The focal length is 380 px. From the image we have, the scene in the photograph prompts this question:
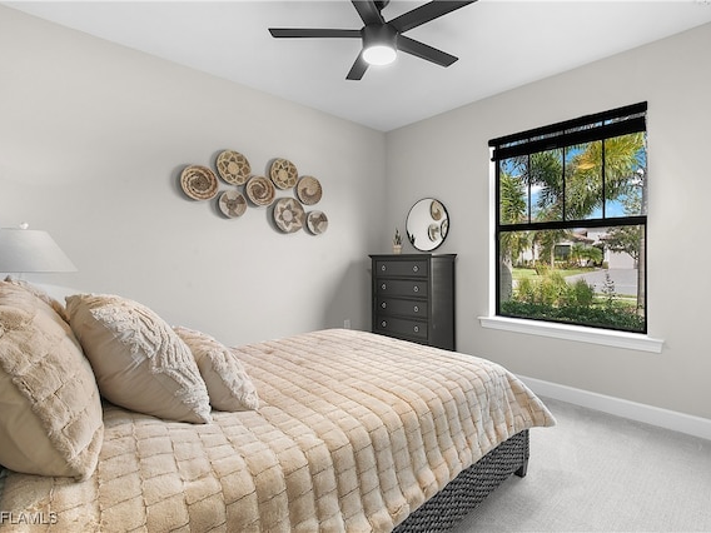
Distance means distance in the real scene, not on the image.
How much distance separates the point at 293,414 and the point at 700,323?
2.66m

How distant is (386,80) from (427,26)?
0.78 meters

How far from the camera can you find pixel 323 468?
110cm

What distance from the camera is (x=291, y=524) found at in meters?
0.99

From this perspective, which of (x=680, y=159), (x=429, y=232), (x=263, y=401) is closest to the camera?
(x=263, y=401)

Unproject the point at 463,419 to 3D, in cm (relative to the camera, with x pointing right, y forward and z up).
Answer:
(45, 157, -64)

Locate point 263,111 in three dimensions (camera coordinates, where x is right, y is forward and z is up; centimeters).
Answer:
(-82, 346, 138)

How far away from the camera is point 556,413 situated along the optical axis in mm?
2771

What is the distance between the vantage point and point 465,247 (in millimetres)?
3672

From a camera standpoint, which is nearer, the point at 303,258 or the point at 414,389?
the point at 414,389

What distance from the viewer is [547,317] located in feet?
10.7

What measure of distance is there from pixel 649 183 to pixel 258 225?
3.04m

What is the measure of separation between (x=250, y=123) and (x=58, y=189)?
151 centimetres

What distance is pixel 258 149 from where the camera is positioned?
3.43m

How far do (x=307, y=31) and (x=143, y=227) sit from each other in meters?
1.78

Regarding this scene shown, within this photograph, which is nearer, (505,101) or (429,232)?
(505,101)

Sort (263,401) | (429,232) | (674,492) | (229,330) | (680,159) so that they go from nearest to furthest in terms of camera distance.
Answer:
(263,401) → (674,492) → (680,159) → (229,330) → (429,232)

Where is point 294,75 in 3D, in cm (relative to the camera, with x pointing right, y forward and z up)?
(-49, 314, 156)

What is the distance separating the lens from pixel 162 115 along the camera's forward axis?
9.59 ft

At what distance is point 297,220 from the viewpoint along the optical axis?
12.0 feet

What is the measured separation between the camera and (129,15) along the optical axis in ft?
7.97

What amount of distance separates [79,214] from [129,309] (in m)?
1.81

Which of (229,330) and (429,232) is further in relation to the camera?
(429,232)
